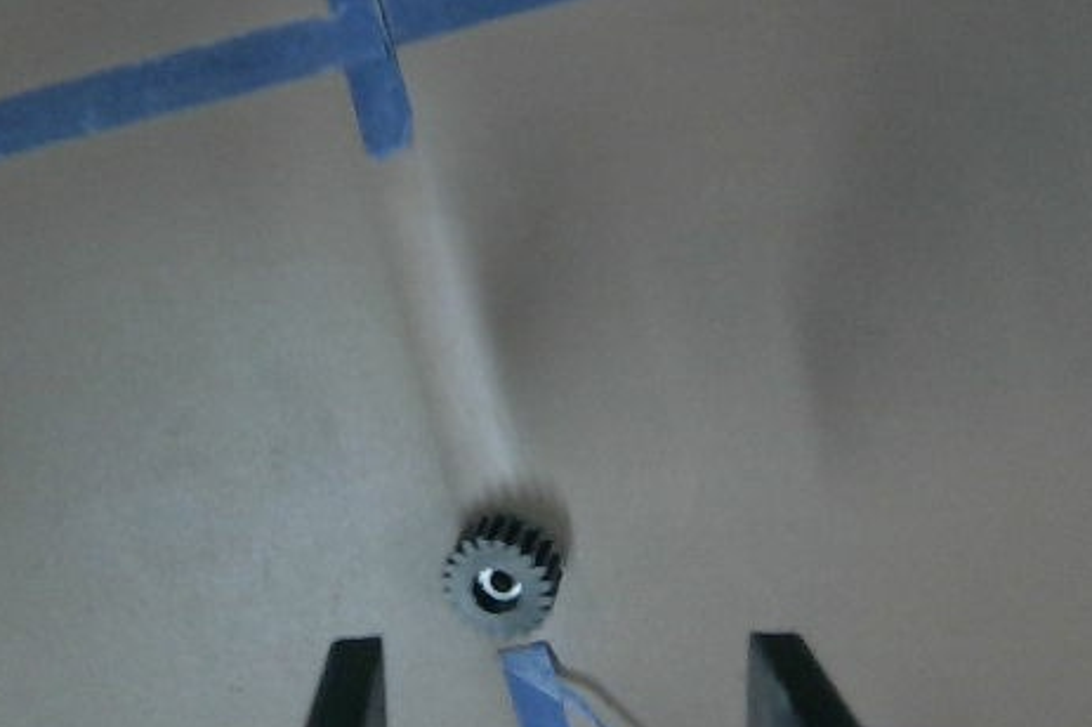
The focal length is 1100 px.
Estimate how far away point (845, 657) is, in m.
0.220
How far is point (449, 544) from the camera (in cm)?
21.7
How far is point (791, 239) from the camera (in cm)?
20.0
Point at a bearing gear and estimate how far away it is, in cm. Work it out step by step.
Pixel: (503, 572)
Opposite edges: (454, 551), (553, 600)
Size in the image = √((553 - 454)² + (600 - 551)²) = 110 px
Physical size ≈ 2.2 cm
Depth = focal length · physical size / size in the image = 1100 · 2.2 / 110 = 22.0 cm
